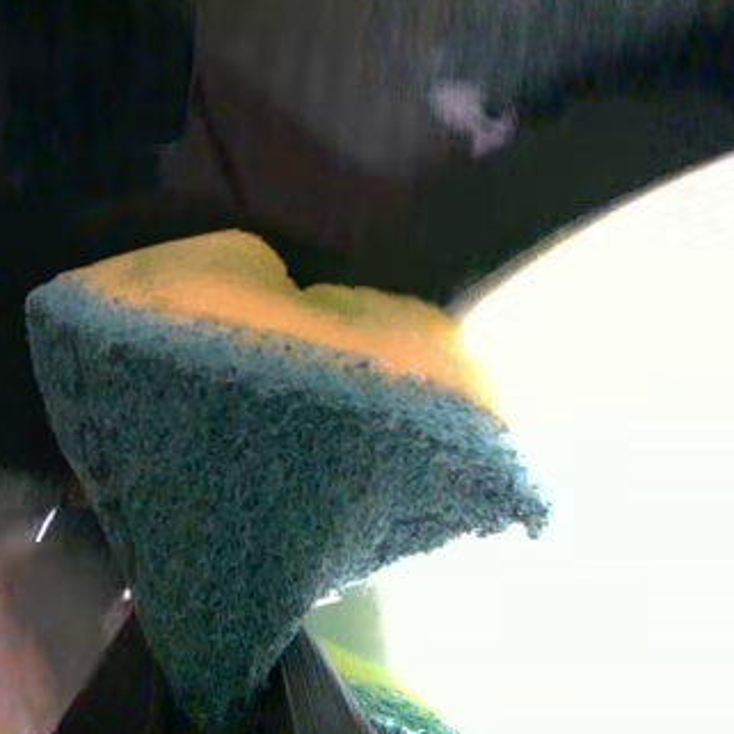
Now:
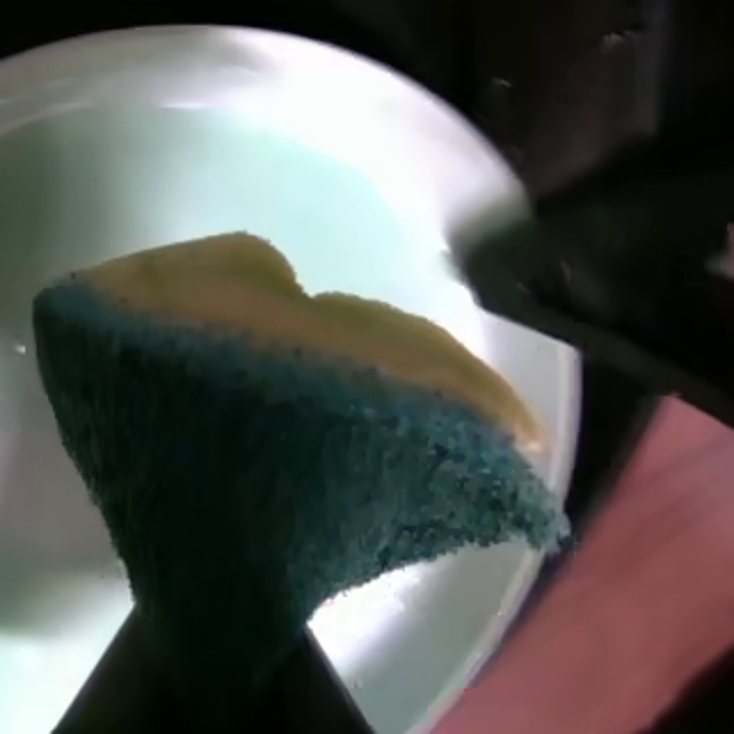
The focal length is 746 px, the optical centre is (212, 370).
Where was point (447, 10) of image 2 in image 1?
out of view
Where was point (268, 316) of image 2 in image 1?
moved
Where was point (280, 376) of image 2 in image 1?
moved
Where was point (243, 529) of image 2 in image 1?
moved
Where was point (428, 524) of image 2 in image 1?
on the gripper
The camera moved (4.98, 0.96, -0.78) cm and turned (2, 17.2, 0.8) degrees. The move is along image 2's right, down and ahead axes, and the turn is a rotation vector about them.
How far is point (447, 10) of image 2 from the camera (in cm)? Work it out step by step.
Same point in image 1: out of view, so can't triangulate
Estimated depth ≈ 15.6 cm
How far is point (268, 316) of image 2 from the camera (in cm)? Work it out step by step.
Same point in image 1: it moved, so can't triangulate
Estimated depth ≈ 8.4 cm
